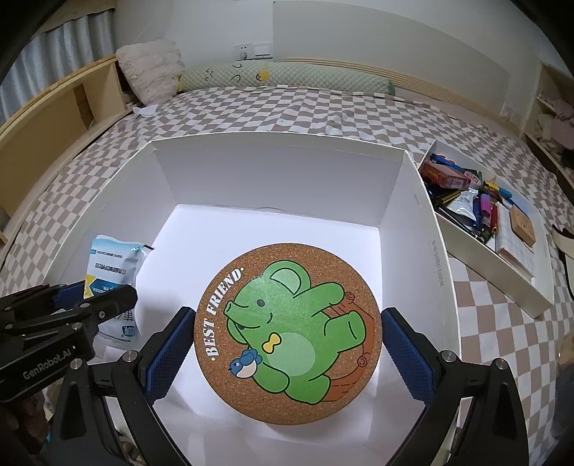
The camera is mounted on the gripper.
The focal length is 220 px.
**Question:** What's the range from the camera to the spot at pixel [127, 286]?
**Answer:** Its depth is about 12.5 centimeters.

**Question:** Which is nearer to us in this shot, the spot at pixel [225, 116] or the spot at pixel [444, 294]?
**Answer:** The spot at pixel [444, 294].

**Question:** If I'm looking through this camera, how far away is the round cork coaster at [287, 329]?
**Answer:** 10.1 centimeters, roughly.

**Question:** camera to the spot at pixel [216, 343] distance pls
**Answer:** The spot at pixel [216, 343] sits about 9.7 centimeters away.

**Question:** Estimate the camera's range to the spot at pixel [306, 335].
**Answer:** The spot at pixel [306, 335] sits about 10.0 centimeters away.

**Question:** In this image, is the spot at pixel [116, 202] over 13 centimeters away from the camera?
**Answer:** yes

